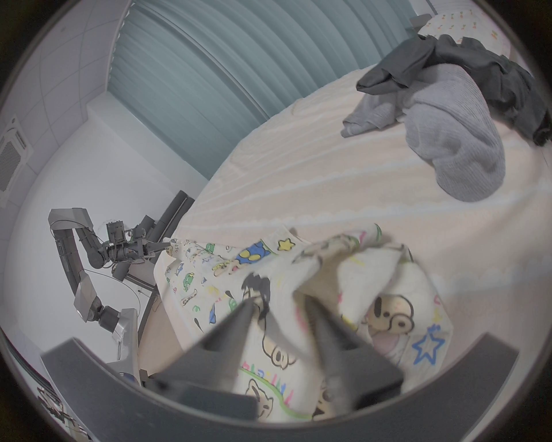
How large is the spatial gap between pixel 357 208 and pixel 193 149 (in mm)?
2508

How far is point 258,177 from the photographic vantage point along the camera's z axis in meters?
0.42

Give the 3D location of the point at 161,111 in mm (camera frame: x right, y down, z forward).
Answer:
(-1593, -1529, 1441)

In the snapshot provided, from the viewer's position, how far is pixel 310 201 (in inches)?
8.62

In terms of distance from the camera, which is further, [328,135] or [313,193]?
[328,135]

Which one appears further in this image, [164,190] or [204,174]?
[204,174]

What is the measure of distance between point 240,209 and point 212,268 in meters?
0.17

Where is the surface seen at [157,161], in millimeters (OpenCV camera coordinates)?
(-1902, -955, 1903)

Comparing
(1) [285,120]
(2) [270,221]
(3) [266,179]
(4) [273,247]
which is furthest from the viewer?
(1) [285,120]

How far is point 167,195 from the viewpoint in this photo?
2059mm

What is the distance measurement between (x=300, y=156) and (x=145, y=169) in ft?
8.70

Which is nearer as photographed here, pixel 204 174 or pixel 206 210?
pixel 206 210

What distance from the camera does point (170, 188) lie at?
2.08m

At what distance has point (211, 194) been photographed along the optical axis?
2.421 ft

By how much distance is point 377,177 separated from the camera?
0.16m

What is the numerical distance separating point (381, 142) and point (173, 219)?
2586mm

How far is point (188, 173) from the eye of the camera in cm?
225.1

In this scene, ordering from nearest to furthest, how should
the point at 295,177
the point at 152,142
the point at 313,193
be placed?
the point at 313,193
the point at 295,177
the point at 152,142

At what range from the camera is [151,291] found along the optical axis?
1.80m

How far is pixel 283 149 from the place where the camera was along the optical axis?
42.9cm

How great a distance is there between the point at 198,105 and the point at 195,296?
2026 millimetres

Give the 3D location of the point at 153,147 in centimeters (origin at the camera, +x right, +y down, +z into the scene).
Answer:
(-197.6, -119.9, 183.0)

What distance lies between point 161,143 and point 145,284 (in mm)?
2293
